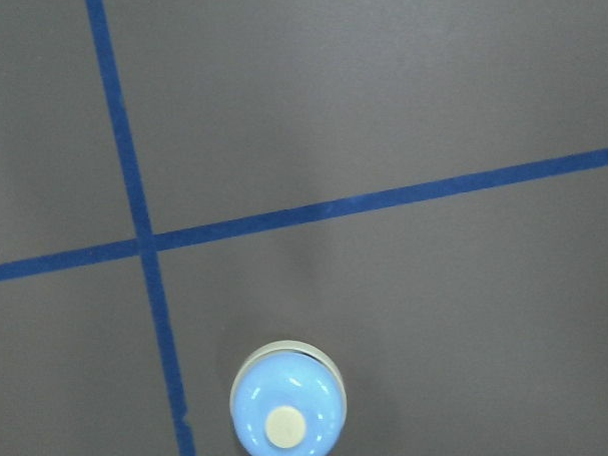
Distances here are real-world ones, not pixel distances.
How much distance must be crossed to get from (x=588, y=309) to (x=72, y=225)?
312mm

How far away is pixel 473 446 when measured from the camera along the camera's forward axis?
0.28 metres

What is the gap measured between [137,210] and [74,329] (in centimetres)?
8.2

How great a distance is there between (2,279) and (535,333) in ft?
1.06

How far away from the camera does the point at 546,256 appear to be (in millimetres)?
272

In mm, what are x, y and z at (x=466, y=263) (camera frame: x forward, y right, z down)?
(273, 96, 21)

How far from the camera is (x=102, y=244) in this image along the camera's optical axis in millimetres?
278

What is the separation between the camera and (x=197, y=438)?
0.919 feet

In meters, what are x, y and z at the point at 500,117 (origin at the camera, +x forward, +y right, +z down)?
(0.270, 0.116, -0.065)

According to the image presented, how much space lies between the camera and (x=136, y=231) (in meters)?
0.28

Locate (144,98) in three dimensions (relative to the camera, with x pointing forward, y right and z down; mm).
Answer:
(274, -95, -77)

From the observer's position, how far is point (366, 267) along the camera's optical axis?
0.28 m

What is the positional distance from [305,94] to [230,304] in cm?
13.2

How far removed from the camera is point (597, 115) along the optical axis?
0.27 metres

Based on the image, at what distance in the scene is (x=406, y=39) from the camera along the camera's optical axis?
0.27 m

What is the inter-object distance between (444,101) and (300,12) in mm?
99

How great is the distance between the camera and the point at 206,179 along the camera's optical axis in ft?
0.90

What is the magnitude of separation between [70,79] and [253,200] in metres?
0.13
